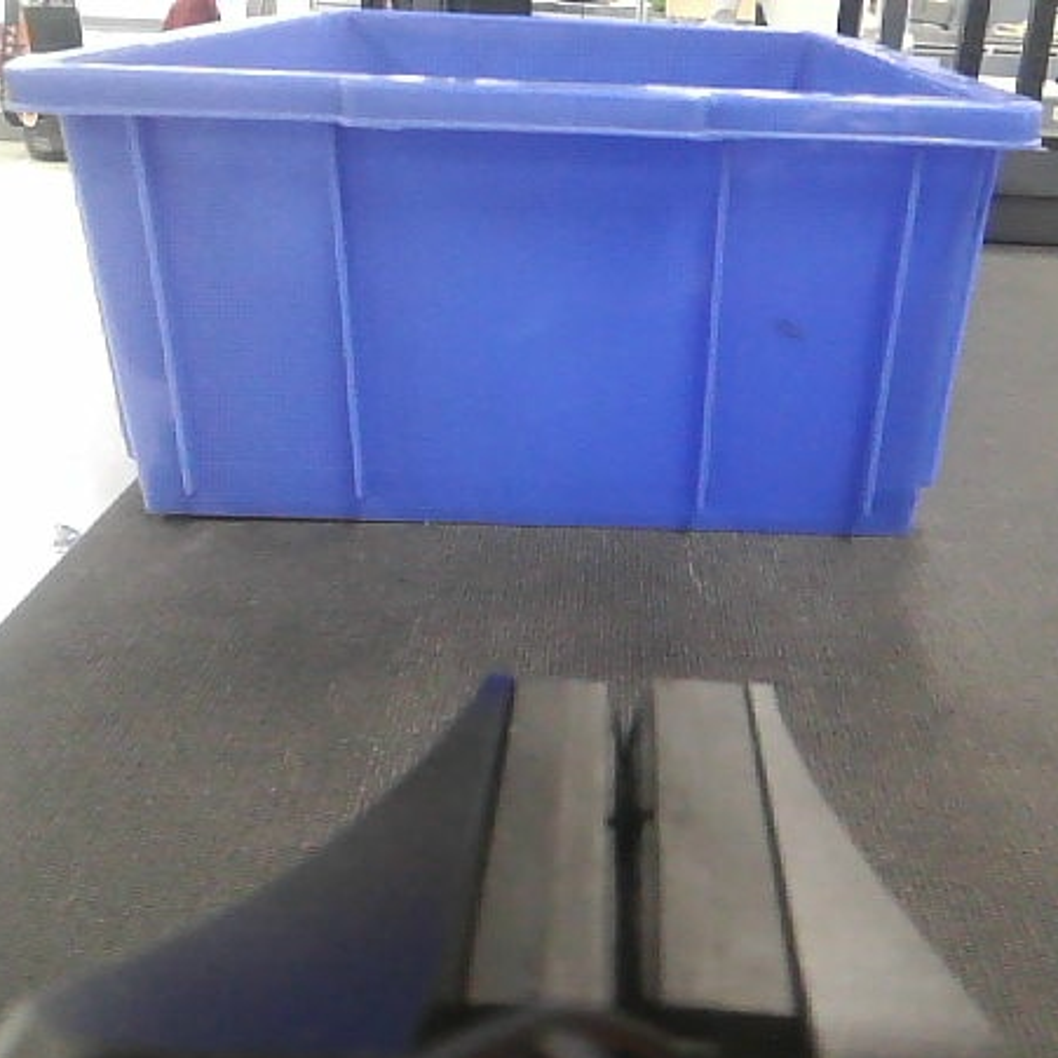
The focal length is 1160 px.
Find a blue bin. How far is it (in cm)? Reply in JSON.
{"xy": [432, 268], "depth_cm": 41.6}
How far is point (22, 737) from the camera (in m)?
0.34
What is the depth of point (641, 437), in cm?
45.3
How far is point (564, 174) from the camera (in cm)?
40.1
